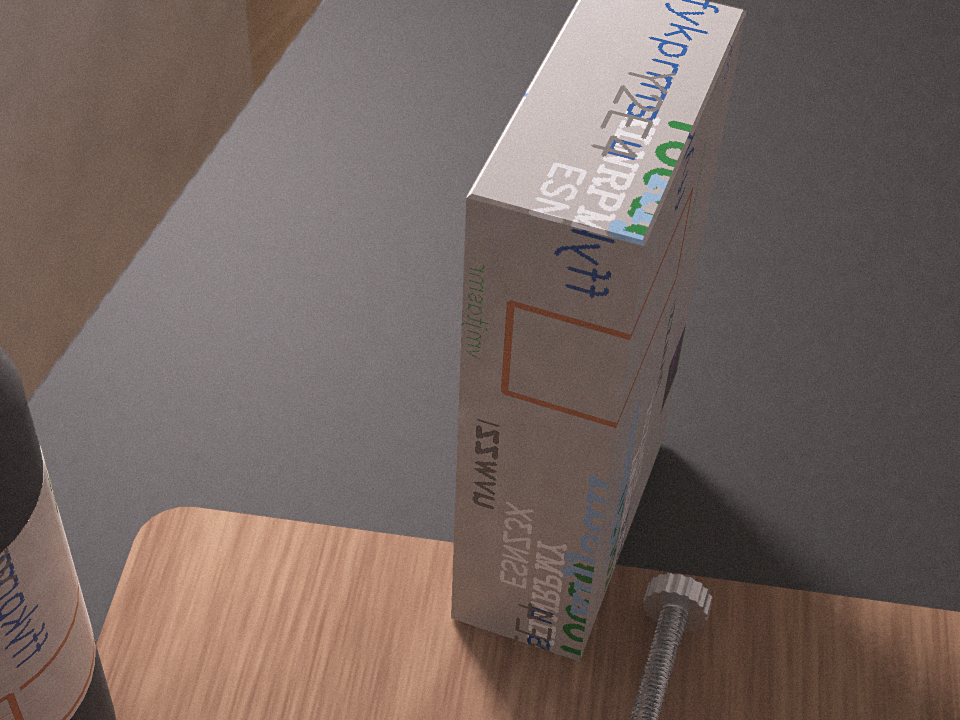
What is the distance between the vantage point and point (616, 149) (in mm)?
339

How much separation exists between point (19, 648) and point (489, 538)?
0.128 m

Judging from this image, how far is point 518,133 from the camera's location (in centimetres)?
34.2

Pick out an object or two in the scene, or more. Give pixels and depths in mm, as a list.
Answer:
- bolt [672, 619]: 438 mm

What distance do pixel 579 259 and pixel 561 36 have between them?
0.221ft

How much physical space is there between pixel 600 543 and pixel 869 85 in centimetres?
31.0

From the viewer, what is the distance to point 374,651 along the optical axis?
442mm

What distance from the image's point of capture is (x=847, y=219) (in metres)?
0.578

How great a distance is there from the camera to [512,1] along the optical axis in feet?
2.182

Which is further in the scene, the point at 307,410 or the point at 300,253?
the point at 300,253

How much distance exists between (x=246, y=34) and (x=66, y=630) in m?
0.901

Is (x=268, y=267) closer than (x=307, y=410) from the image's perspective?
No

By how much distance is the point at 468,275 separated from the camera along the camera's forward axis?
1.131 feet

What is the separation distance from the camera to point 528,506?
398 millimetres

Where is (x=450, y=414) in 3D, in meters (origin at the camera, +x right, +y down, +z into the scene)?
(-0.010, 0.018, 0.506)

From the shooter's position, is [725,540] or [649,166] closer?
[649,166]

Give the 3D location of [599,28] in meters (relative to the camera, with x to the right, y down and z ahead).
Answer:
(0.029, -0.080, 0.369)

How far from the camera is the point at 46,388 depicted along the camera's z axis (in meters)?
0.508
